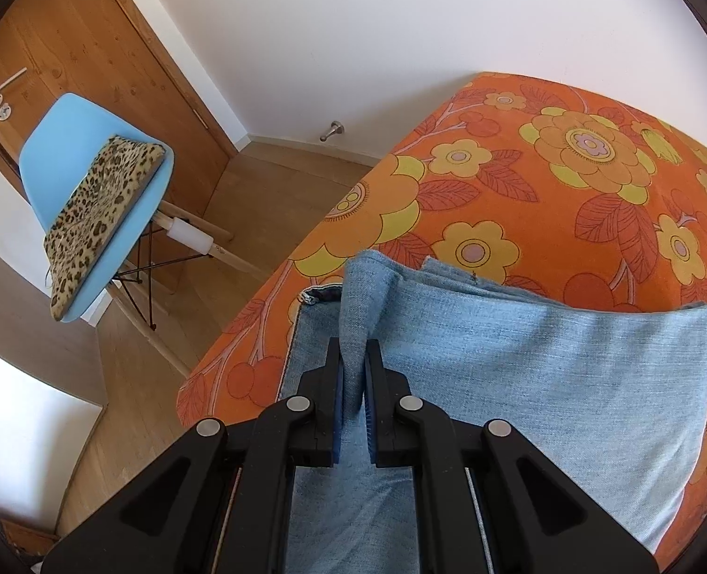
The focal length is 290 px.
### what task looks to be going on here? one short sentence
The gripper seems to be folding or handling a piece of denim.

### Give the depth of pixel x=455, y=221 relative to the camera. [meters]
0.223 m

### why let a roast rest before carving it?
Resting helps the meat hold on to its juices when it's cut.

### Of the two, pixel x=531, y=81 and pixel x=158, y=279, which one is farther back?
pixel x=158, y=279

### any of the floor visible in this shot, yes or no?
yes, some floor shows

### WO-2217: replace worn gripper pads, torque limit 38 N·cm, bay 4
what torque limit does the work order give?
38 N·cm

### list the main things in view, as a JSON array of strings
["light blue chair", "leopard-print cushion", "orange floral cloth", "blue denim fabric", "black gripper fingers", "wooden door", "door stop"]

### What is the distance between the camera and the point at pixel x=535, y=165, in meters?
0.220 m

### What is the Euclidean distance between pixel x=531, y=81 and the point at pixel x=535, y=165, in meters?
0.241 m

